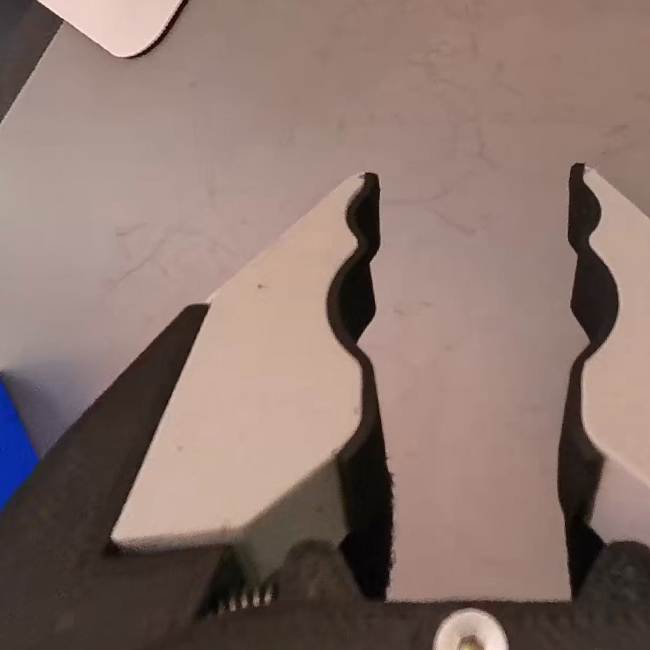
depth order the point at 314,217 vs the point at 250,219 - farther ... The point at 250,219
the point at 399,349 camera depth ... 23.4 cm
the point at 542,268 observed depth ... 20.2 cm
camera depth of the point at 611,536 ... 7.0 cm
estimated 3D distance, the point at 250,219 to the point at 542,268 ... 14.6 cm
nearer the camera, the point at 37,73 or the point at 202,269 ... The point at 202,269
